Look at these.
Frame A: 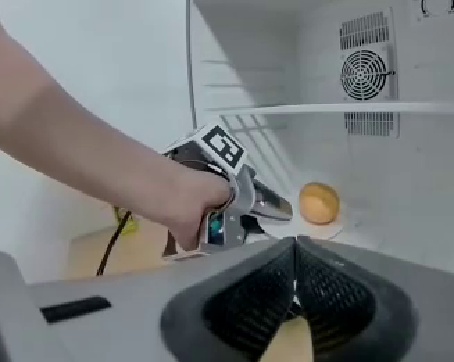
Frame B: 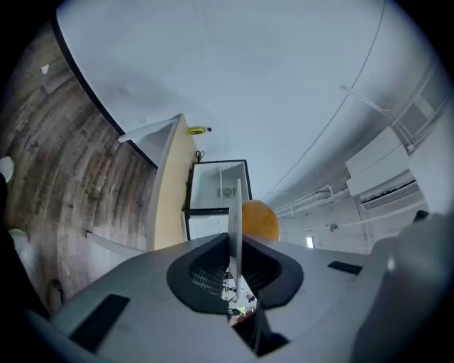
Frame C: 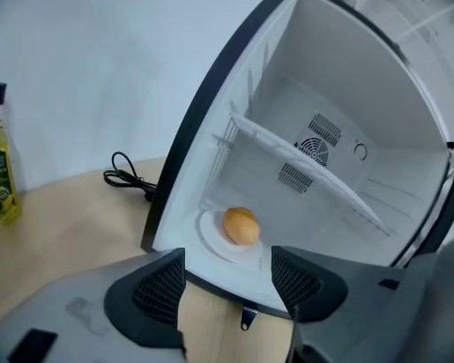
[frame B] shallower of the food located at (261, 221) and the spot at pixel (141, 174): The food located at (261, 221).
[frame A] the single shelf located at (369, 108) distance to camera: 115 millimetres.
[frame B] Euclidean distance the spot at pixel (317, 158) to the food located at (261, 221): 1761 millimetres.
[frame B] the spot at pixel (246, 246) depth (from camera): 86 millimetres.
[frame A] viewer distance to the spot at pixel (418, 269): 62 millimetres.
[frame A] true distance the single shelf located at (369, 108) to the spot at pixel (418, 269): 106 millimetres.
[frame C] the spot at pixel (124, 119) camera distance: 304 millimetres.
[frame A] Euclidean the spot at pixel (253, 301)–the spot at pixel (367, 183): 306 millimetres.
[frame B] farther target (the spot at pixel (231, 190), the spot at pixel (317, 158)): The spot at pixel (317, 158).
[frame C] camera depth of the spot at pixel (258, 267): 225 millimetres.
